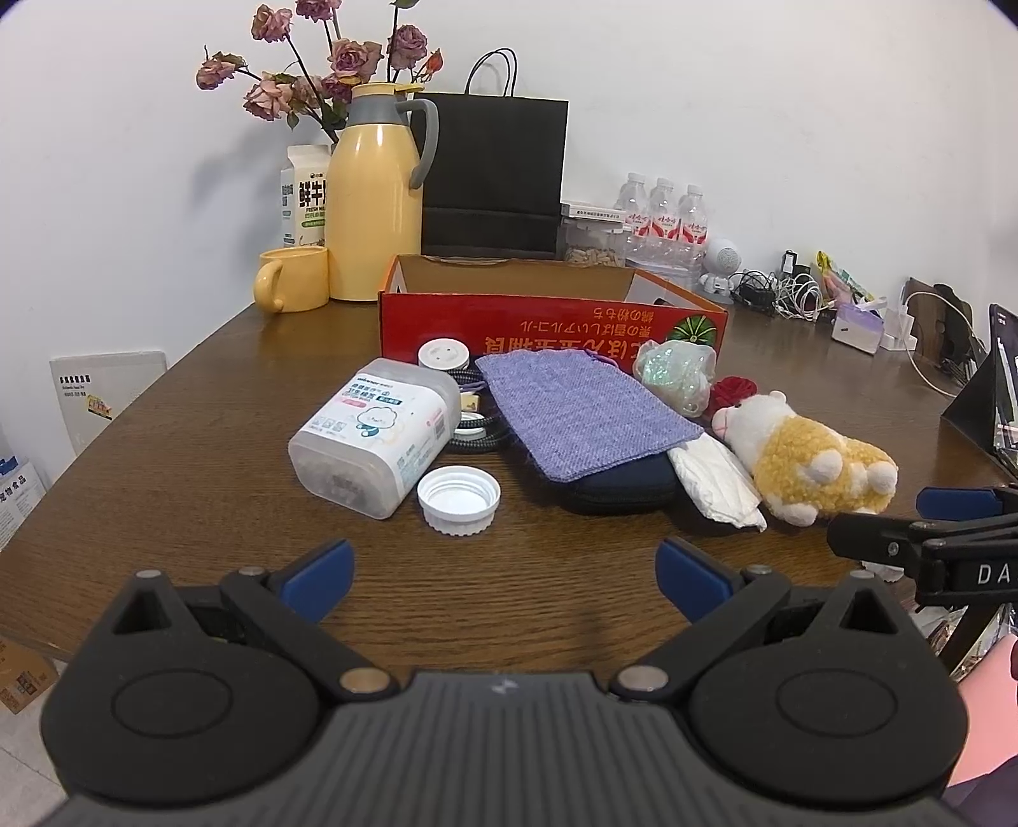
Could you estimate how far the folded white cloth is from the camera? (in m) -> About 0.246 m from the camera.
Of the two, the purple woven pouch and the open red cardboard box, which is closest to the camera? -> Looks like the purple woven pouch.
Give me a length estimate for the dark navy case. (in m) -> I'd say 0.063 m.
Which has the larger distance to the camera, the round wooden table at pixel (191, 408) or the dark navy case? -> Looks like the round wooden table.
